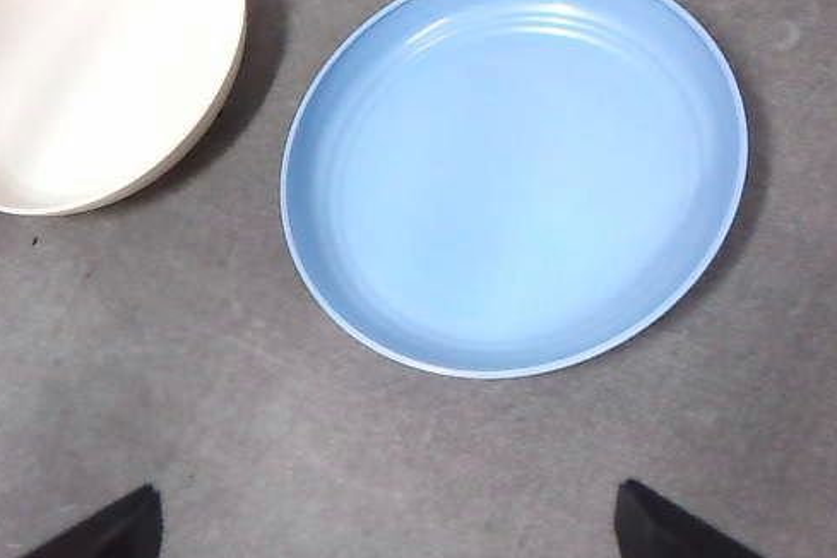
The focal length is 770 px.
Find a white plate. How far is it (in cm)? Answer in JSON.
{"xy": [86, 60], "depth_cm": 44.4}
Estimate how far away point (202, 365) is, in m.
0.37
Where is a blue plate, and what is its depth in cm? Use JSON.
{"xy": [514, 166], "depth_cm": 35.8}
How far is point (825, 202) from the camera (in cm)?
31.8
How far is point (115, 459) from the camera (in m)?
0.37
